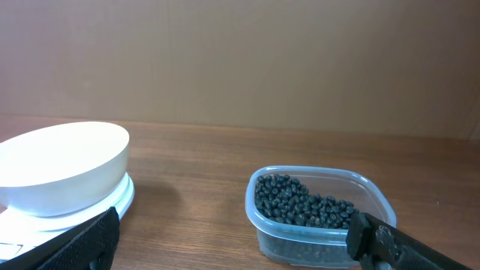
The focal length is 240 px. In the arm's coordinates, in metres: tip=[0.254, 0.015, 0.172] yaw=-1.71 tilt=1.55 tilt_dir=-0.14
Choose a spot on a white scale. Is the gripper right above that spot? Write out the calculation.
White scale: at (27, 231)
Spot straight below the gripper: below the picture
Offset right in the picture ≈ -0.247 m
Offset up in the picture ≈ 0.135 m
Picture right, in the arm's axes = (cos(yaw), sin(yaw)) = (cos(-1.71), sin(-1.71)) = (-0.139, -0.990)
Picture up, in the arm's axes = (-sin(yaw), cos(yaw)) = (0.990, -0.139)
Move = offset right × picture right + offset up × picture up = -0.247 × (-0.139, -0.990) + 0.135 × (0.990, -0.139) = (0.168, 0.226) m
Goal = tip + move = (0.254, 0.015) + (0.168, 0.226) = (0.422, 0.241) m
Distance to move = √(0.168² + 0.226²) = 0.282 m
Lined up (within 0.02 m)? 0.282 ≥ 0.02, so no
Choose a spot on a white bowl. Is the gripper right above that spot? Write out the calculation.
White bowl: at (64, 160)
Spot straight below the gripper: below the picture
Offset right in the picture ≈ -0.269 m
Offset up in the picture ≈ 0.246 m
Picture right, in the arm's axes = (cos(yaw), sin(yaw)) = (cos(-1.71), sin(-1.71)) = (-0.139, -0.990)
Picture up, in the arm's axes = (-sin(yaw), cos(yaw)) = (0.990, -0.139)
Move = offset right × picture right + offset up × picture up = -0.269 × (-0.139, -0.990) + 0.246 × (0.990, -0.139) = (0.281, 0.232) m
Goal = tip + move = (0.254, 0.015) + (0.281, 0.232) = (0.535, 0.247) m
Distance to move = √(0.281² + 0.232²) = 0.364 m
Lined up (within 0.02 m)? 0.364 ≥ 0.02, so no
